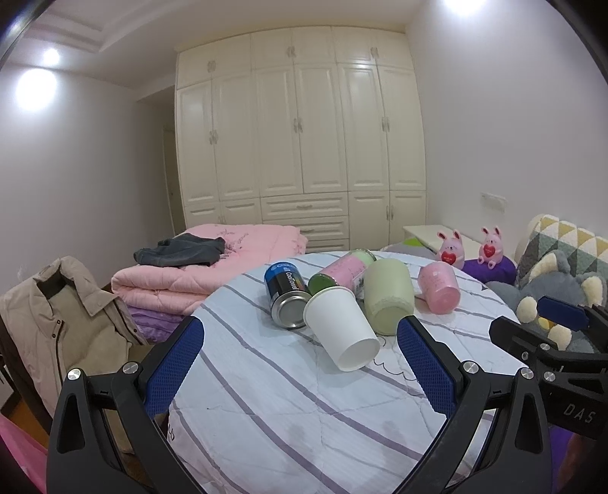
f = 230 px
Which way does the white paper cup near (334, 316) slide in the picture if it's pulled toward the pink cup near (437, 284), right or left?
right
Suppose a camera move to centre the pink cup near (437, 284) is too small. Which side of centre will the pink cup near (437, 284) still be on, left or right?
right
